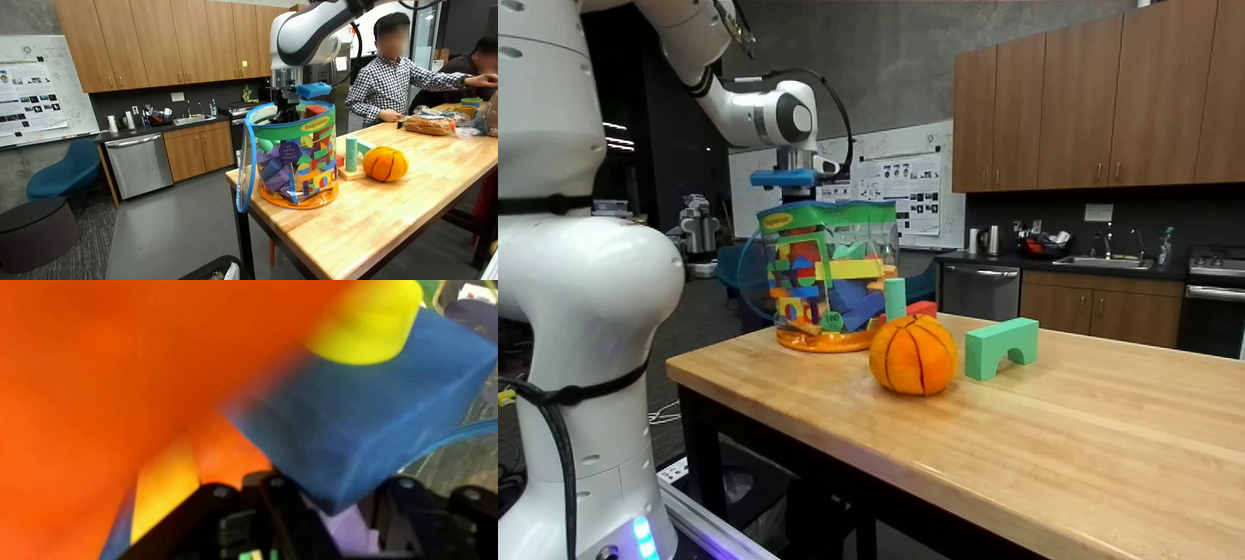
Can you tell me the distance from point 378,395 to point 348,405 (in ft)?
0.034

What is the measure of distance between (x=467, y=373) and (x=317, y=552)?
83 mm

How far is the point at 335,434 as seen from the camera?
0.115m

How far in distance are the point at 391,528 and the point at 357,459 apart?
3.1 centimetres

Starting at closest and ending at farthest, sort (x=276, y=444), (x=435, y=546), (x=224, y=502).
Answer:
(x=435, y=546)
(x=224, y=502)
(x=276, y=444)

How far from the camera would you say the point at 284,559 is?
0.291 feet

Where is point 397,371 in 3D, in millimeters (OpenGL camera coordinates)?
(50, 17, -127)

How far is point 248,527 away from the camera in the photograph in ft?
0.382

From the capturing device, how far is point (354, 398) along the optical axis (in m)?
0.122

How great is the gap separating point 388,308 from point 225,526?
0.088 m

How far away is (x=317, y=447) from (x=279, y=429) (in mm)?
17

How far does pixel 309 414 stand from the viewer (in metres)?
0.122

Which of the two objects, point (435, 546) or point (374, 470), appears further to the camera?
point (374, 470)

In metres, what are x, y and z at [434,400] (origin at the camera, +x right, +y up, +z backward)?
(0.060, 0.006, -0.120)

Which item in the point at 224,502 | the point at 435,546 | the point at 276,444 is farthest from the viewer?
the point at 276,444

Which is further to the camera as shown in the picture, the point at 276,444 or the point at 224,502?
the point at 276,444

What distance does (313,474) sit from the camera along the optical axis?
120mm

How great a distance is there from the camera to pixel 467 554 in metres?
0.086

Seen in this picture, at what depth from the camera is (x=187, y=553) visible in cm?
9.3

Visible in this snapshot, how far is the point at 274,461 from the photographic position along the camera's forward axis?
135 millimetres

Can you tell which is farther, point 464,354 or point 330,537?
point 464,354

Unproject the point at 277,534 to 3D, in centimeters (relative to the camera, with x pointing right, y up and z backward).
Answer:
(0.7, -2.9, -9.6)

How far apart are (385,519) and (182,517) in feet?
0.232
